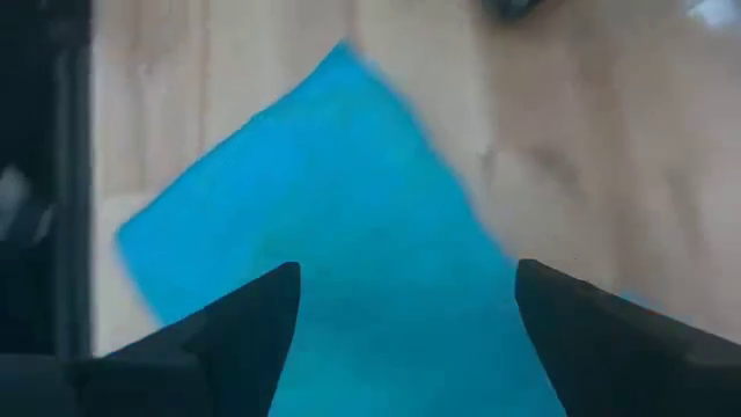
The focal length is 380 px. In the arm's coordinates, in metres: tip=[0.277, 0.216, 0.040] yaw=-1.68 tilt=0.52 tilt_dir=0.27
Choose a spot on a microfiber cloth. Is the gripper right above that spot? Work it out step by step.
Microfiber cloth: pixel (325, 190)
Going straight down, the gripper lands at: (418, 269)
Error right in the picture: about -0.038 m
Error up in the picture: about 0.032 m
Picture right, in the arm's axes = (cos(yaw), sin(yaw)) = (cos(-1.68), sin(-1.68)) = (-0.109, -0.994)
Picture up, in the arm's axes = (-sin(yaw), cos(yaw)) = (0.994, -0.109)
Move = error right * picture right + error up * picture up = -0.038 * (-0.109, -0.994) + 0.032 * (0.994, -0.109) = (0.036, 0.034) m
Target = tip + move = (0.277, 0.216) + (0.036, 0.034) = (0.313, 0.250) m
Length of the move = sqrt(0.036^2 + 0.034^2) = 0.050 m
Lined up (within 0.02 m)? 0.050 >= 0.02, so no
